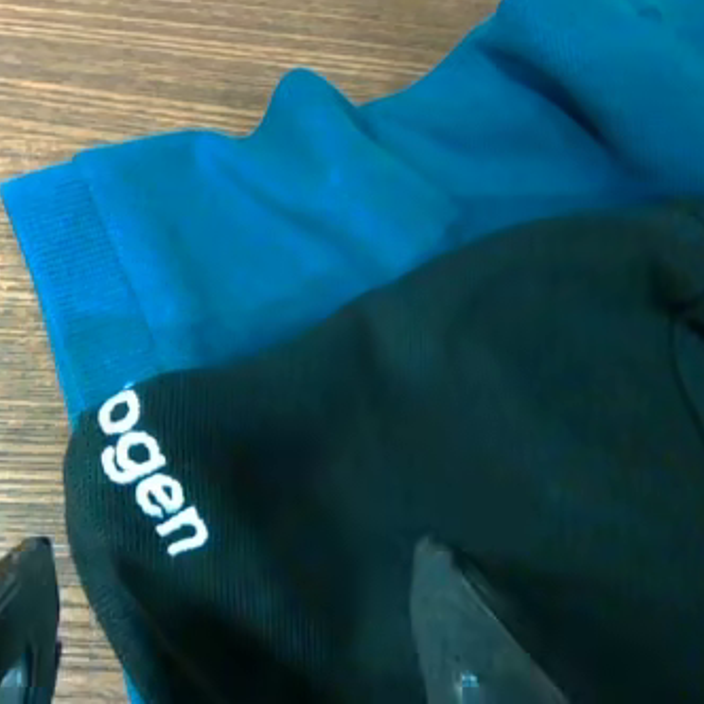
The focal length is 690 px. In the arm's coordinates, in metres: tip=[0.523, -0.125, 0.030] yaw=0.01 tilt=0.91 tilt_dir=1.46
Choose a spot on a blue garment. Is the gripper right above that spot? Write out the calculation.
Blue garment: at (628, 96)
Spot straight below the gripper: (239, 582)
Gap right in the image ≈ 0.087 m
Gap up in the image ≈ 0.106 m
Image right, in the arm's axes = (cos(yaw), sin(yaw)) = (cos(0.01), sin(0.01)) = (1.000, 0.010)
Image up, in the arm's axes = (-sin(yaw), cos(yaw)) = (-0.010, 1.000)
Move = gap right * image right + gap up * image up = 0.087 * (1.000, 0.010) + 0.106 * (-0.010, 1.000) = (0.086, 0.107) m
New position = tip + move = (0.523, -0.125) + (0.086, 0.107) = (0.609, -0.018) m
Length of the move = sqrt(0.086^2 + 0.107^2) = 0.137 m
Lined up (within 0.02 m)? 0.137 >= 0.02, so no
